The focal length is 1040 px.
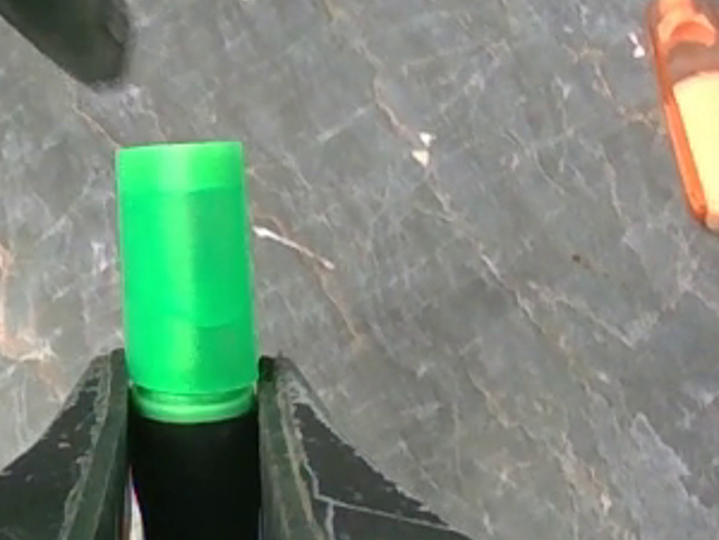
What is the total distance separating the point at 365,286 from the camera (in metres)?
0.34

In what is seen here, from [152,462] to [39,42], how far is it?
88mm

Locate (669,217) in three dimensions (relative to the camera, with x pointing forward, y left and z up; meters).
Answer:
(0.330, -0.092, 0.016)

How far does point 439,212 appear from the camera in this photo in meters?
0.35

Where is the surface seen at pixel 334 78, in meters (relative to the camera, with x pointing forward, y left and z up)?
(0.383, 0.010, 0.071)

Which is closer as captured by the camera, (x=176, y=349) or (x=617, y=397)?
(x=176, y=349)

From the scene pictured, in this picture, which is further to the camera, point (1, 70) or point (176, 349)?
point (1, 70)

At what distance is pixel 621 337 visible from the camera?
1.038ft

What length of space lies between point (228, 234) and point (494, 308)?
0.21 m

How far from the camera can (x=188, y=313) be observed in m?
0.12

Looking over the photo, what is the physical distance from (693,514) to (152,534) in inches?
7.90

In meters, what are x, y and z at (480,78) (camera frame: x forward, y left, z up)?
(0.369, -0.041, 0.067)

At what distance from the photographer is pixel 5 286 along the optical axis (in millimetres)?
374

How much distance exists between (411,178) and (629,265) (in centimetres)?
7.6

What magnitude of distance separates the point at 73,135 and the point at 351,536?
0.34 meters

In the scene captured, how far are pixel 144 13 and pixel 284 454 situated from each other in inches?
13.66

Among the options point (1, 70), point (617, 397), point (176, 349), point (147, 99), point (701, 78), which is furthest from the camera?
point (1, 70)

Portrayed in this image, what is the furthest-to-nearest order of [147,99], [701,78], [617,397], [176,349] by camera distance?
1. [147,99]
2. [701,78]
3. [617,397]
4. [176,349]

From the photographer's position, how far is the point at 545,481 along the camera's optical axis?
30.2 cm

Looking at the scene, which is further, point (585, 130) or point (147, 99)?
point (147, 99)

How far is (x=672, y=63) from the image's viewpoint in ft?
1.12

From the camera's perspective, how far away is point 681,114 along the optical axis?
0.33m

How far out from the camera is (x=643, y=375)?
12.19 inches
